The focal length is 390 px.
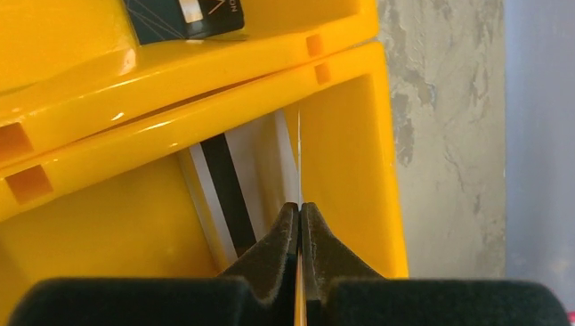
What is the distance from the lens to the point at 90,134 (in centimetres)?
8.9

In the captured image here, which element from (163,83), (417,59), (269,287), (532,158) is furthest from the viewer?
(532,158)

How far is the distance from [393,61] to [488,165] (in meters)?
0.204

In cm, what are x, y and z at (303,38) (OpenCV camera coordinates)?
(0.5, -3.9, 12.3)

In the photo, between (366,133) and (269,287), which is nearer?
(269,287)

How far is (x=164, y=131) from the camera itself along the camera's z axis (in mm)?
98

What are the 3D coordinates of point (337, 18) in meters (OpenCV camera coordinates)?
(0.019, -0.054, 0.145)

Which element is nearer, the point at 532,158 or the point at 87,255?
the point at 87,255

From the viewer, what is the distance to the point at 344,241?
19.7 centimetres

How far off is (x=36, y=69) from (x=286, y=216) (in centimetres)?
10.5

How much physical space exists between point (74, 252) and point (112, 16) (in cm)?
9.7

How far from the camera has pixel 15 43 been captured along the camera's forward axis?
138 mm

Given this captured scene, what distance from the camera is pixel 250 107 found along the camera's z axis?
113mm

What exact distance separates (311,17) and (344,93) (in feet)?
0.108

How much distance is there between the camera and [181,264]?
0.193 meters

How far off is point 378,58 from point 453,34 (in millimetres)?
217

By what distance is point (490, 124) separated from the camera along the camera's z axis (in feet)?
1.290

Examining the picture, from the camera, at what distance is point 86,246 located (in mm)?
164

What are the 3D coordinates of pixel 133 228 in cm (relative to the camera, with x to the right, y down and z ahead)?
(-6.9, 2.9, 17.5)

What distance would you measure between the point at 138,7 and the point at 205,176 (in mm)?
75

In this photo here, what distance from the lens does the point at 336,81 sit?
0.134 metres

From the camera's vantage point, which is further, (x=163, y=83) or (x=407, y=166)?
(x=407, y=166)

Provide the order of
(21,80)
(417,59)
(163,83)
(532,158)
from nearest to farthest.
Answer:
(163,83) < (21,80) < (417,59) < (532,158)
